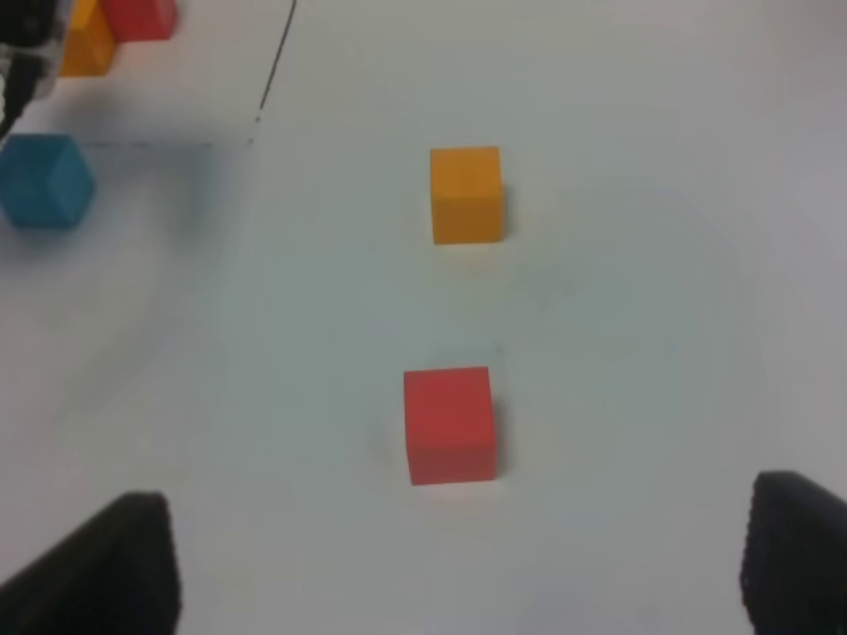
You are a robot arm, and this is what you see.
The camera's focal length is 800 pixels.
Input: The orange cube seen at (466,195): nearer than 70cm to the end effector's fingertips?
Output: Yes
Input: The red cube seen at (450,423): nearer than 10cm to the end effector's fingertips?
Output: No
